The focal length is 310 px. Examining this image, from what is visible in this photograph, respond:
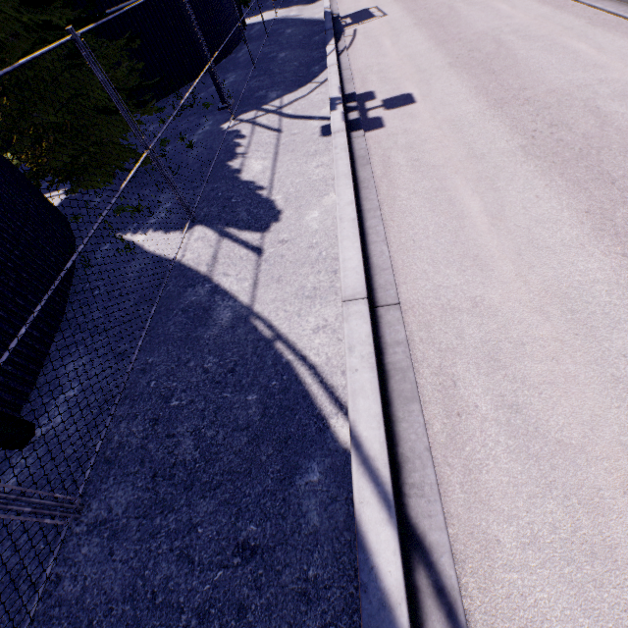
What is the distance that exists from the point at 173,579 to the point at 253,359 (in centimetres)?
243

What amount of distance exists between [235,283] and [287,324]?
1388 millimetres

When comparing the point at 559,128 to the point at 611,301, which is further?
the point at 559,128

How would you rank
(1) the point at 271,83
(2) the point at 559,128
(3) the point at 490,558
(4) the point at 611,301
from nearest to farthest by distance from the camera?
(3) the point at 490,558 < (4) the point at 611,301 < (2) the point at 559,128 < (1) the point at 271,83

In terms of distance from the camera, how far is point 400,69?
9289 millimetres

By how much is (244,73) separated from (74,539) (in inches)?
622

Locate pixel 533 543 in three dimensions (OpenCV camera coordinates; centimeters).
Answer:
(173, 181, 247)

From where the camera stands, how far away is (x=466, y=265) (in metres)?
4.29

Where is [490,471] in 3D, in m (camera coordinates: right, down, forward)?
(1.59, 1.42, 2.83)

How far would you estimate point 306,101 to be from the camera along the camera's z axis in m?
10.1

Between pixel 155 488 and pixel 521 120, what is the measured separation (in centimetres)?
853

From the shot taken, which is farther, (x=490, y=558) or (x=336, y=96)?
(x=336, y=96)

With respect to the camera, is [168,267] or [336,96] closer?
[168,267]

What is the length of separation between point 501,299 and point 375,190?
3068 millimetres

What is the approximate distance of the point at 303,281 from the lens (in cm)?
519

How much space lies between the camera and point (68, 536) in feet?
10.8

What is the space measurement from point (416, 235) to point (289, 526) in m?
4.18

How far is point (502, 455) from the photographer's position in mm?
2873

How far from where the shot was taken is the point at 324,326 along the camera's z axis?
178 inches

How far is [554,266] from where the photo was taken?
3939mm

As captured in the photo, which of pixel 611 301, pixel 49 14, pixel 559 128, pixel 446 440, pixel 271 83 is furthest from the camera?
pixel 271 83

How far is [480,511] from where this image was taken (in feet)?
8.77

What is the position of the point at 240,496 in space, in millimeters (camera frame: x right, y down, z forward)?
(-763, 1900, 3277)
